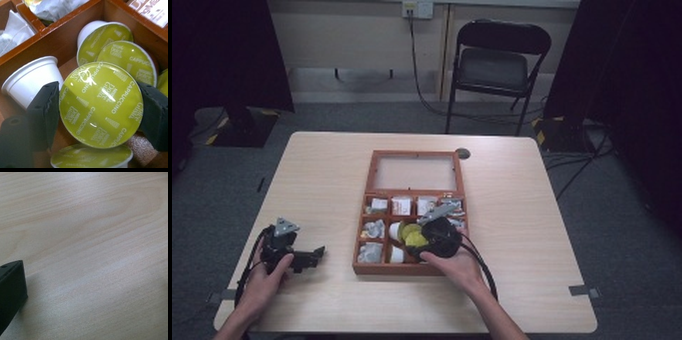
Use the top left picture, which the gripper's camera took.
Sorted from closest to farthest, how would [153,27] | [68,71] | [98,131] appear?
[98,131] → [153,27] → [68,71]

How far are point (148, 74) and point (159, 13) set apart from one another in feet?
0.266

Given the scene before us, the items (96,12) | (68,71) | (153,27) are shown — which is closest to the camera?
(153,27)

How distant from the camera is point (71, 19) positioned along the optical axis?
12.9 centimetres

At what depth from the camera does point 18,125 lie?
0.206 ft

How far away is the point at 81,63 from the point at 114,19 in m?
0.051

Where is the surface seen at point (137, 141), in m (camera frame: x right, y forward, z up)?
(0.045, 0.128, -0.049)

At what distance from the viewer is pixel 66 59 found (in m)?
0.161

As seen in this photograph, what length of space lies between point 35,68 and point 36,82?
0.011m

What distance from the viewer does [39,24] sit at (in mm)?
128

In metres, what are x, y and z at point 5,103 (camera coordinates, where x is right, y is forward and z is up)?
(-0.061, 0.118, -0.015)

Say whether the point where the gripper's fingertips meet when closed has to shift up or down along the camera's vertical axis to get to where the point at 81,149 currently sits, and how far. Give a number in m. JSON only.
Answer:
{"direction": "down", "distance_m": 0.036}

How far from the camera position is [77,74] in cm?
8.9

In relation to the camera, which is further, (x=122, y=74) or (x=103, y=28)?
(x=103, y=28)

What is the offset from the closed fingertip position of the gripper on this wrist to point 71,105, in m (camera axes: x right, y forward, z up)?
(-0.016, -0.024, -0.006)

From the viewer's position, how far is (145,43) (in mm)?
124

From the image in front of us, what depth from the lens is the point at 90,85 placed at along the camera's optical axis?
0.284ft

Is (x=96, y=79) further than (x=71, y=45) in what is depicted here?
No

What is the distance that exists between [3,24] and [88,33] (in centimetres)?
9.8

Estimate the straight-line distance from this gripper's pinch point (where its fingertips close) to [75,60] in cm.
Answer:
6.5

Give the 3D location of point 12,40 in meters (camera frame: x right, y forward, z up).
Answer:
(-0.069, 0.144, 0.042)

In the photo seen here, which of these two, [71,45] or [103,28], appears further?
[71,45]

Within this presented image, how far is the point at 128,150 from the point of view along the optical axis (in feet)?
0.268

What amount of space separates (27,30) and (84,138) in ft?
0.344

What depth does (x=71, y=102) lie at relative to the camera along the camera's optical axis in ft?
0.289

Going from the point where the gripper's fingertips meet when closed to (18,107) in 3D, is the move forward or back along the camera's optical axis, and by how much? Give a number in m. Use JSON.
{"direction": "forward", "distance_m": 0.026}
